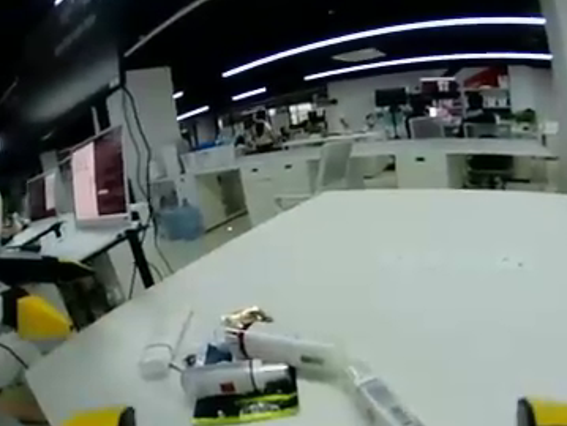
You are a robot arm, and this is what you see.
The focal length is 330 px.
**So how far away from us is the spot at (x=345, y=365) in this picture?**
13.4 inches

**the depth at the spot at (x=43, y=269)?**
12.0 inches

**Please report the distance between the lens and the spot at (x=400, y=95).**
201.0 inches

